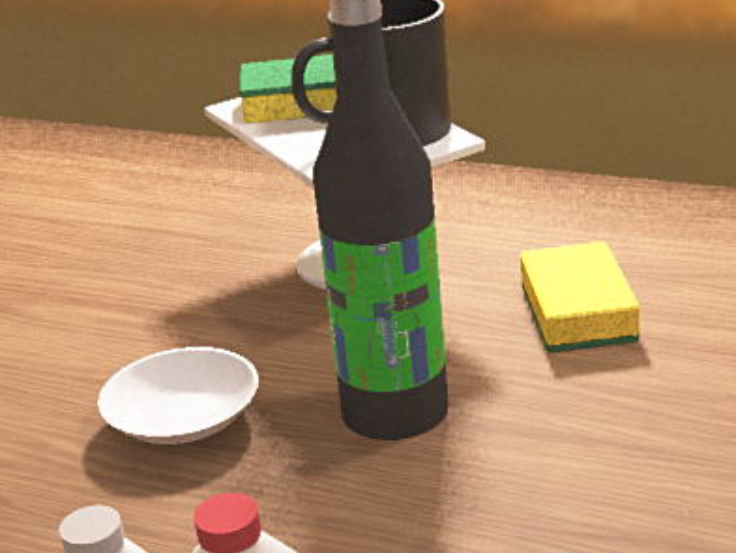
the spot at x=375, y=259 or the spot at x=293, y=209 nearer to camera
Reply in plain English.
Of the spot at x=375, y=259 and the spot at x=293, y=209, the camera is closer to the spot at x=375, y=259.
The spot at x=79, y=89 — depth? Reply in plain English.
Along the camera's viewing axis, the spot at x=79, y=89 is 1759 millimeters out.
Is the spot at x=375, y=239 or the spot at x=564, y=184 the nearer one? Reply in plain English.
Between the spot at x=375, y=239 and the spot at x=564, y=184, the one closer to the camera is the spot at x=375, y=239.
